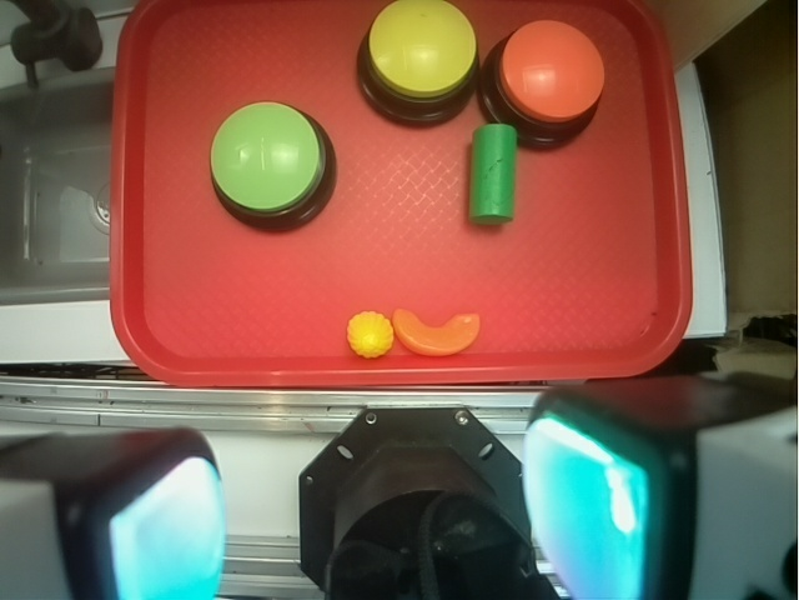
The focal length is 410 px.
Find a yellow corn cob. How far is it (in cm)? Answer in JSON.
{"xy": [371, 335], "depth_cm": 25.7}
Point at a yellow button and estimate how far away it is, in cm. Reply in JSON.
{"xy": [423, 48], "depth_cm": 26.0}
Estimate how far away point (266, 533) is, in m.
0.28
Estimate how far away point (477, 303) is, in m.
0.29
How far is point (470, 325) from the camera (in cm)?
27.9
